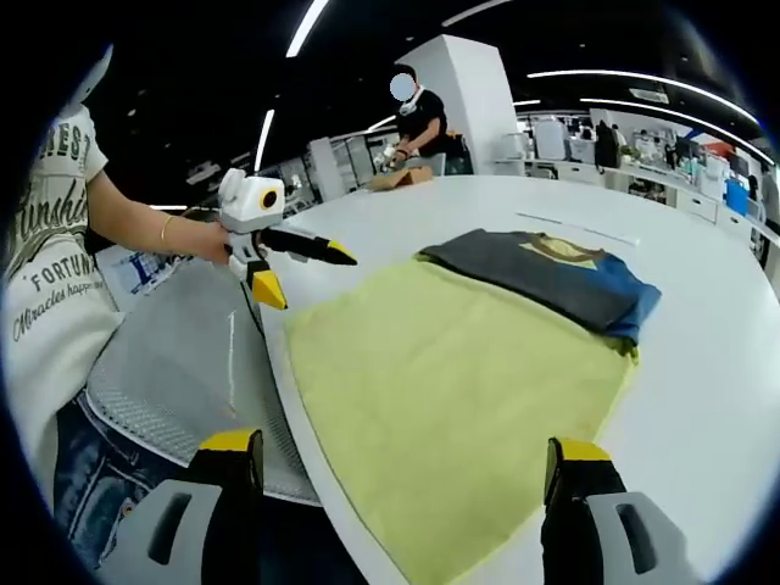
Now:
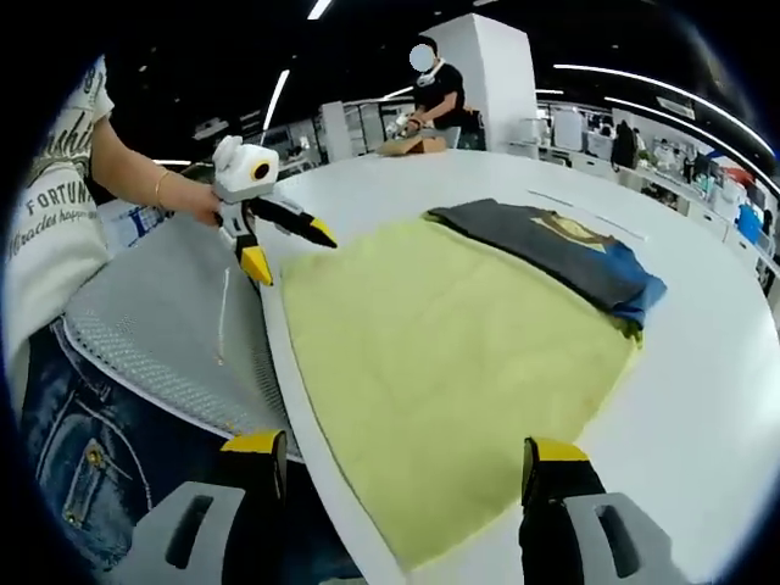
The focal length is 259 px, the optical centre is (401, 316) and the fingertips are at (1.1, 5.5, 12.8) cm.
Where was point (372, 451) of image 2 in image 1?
[382, 492]
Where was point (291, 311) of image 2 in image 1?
[298, 366]
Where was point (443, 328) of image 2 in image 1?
[439, 371]
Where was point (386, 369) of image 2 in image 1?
[389, 416]
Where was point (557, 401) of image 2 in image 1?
[555, 429]
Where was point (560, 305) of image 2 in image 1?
[553, 333]
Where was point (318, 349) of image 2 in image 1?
[326, 402]
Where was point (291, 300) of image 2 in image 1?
[297, 354]
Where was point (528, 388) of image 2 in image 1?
[525, 420]
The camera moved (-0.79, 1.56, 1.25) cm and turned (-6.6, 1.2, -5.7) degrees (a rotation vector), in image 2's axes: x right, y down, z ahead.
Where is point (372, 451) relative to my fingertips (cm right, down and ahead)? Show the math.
In image 1: (382, 492)
Lens distortion: too large to triangulate
Depth ≈ 13.7 cm
Right of the camera ≈ -1.7 cm
Down from the camera ≈ 7.9 cm
From the fingertips = (right, down, depth) - fingertips = (-1.7, 7.9, 13.7) - (1.1, 5.5, 12.8) = (-2.8, 2.4, 0.9) cm
Would the fingertips close on that exact spot? no
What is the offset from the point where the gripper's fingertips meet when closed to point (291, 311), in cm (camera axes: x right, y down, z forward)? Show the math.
In image 1: (298, 366)
Lens distortion: too large to triangulate
Depth ≈ 25.4 cm
Right of the camera ≈ -11.5 cm
Down from the camera ≈ -0.6 cm
From the fingertips = (right, down, depth) - fingertips = (-11.5, -0.6, 25.4) - (1.1, 5.5, 12.8) = (-12.6, -6.1, 12.6) cm
Would the fingertips close on that exact spot? no
